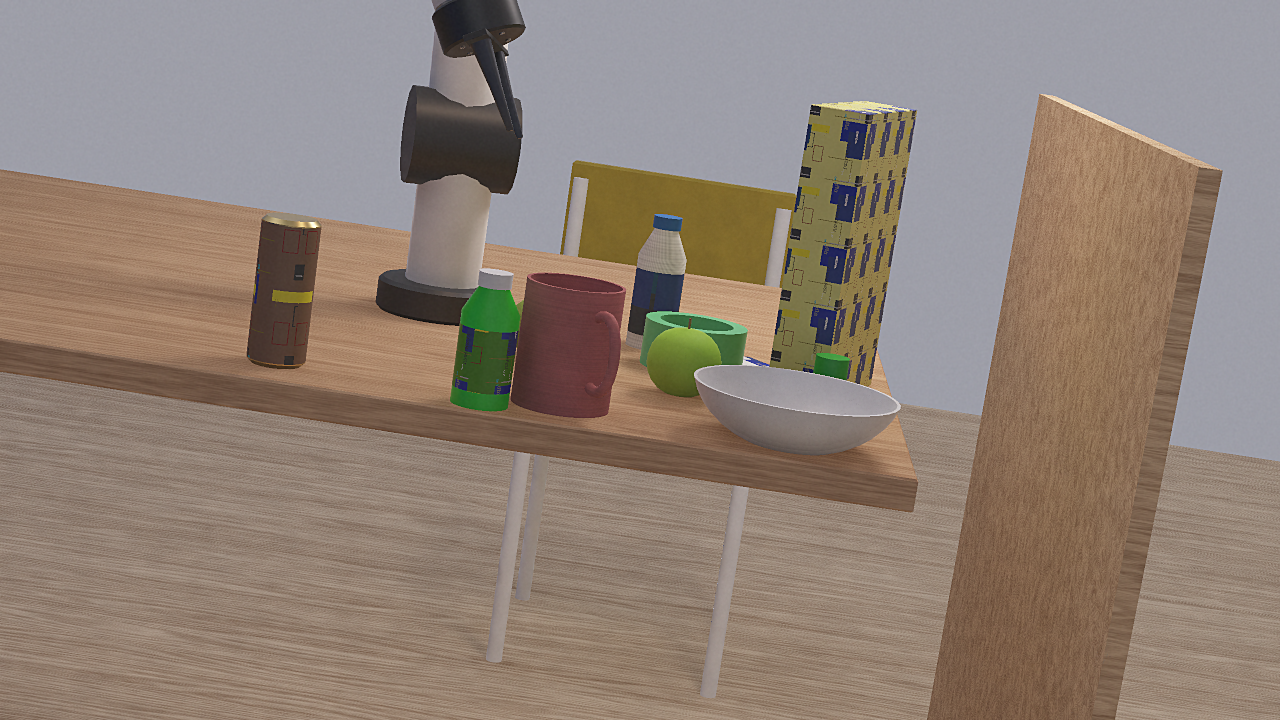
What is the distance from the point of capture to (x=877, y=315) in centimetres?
222.8

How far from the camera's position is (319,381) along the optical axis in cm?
189.8

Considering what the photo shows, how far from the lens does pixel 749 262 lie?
3.999m

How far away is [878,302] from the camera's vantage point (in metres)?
2.220

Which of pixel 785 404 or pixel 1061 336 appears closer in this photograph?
pixel 785 404

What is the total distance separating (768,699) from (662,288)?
1.677 meters

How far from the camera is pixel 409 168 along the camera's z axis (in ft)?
7.317

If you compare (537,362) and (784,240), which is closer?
(537,362)

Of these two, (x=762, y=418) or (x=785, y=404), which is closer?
(x=762, y=418)

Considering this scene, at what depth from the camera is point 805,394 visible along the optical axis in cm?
200.3

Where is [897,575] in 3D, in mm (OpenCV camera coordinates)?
(562, 470, 4699)

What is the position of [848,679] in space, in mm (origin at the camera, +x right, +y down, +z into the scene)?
(383, 587, 3954)

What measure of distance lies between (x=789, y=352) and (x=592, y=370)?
0.259m

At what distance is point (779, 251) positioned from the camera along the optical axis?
3979 mm

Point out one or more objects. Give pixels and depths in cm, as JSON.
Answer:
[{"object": "bottle", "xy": [486, 344], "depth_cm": 186.6}, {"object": "box", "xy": [843, 235], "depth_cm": 204.7}]

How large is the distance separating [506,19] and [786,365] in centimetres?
43.1

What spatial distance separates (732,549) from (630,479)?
1.514 m

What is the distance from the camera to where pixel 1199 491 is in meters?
6.011
